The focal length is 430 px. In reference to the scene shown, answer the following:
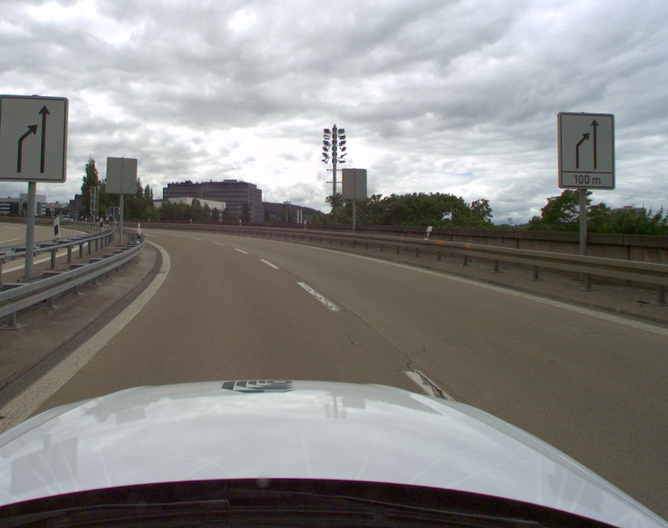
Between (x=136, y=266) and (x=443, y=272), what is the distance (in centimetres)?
929

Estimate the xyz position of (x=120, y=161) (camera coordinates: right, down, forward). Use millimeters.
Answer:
(-9144, -4244, 16693)

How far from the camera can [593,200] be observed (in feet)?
179

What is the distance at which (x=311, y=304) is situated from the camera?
7.75 metres

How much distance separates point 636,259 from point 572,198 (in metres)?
48.3

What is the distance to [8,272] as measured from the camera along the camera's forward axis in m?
9.12

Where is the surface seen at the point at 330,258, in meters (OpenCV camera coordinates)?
(-0.28, -0.20, 15.71)

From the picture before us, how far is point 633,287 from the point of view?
9.26 meters

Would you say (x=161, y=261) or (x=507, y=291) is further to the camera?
(x=161, y=261)

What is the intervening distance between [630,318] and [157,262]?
13.7 metres

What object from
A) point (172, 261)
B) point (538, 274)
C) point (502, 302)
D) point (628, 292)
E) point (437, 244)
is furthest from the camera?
point (172, 261)

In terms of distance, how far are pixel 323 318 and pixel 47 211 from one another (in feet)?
197

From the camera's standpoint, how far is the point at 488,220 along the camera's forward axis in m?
44.3

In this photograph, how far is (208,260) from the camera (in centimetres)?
1602

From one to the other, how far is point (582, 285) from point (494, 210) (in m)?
41.7

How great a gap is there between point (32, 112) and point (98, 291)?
369 centimetres

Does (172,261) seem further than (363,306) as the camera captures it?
Yes

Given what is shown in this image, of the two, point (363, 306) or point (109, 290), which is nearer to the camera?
point (363, 306)

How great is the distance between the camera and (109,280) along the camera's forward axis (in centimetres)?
979

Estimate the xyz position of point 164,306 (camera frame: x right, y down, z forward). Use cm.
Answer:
(-304, 77, 732)

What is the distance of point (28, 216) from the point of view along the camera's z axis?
50505 millimetres

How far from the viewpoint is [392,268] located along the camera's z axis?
12833 millimetres

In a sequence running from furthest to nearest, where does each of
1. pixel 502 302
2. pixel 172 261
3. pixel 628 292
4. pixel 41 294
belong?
pixel 172 261 → pixel 628 292 → pixel 502 302 → pixel 41 294
